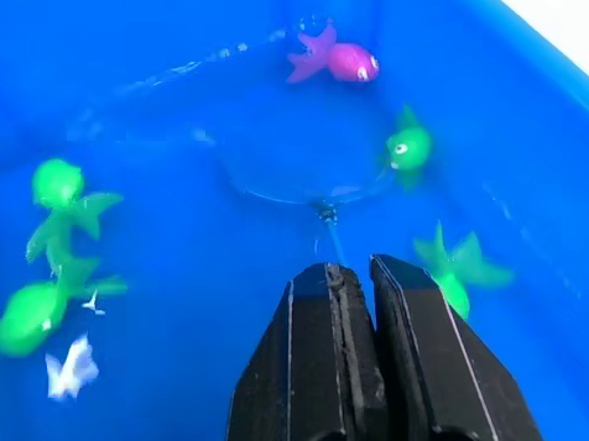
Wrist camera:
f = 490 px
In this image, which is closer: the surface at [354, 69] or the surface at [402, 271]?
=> the surface at [402, 271]
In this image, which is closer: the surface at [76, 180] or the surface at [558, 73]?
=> the surface at [558, 73]
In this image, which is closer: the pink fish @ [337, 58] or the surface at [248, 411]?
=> the surface at [248, 411]
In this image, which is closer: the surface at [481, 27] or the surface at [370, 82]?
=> the surface at [481, 27]
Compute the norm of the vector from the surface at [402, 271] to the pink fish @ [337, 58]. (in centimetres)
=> 14.1 cm
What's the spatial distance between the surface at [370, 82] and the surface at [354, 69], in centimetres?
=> 0.9 cm
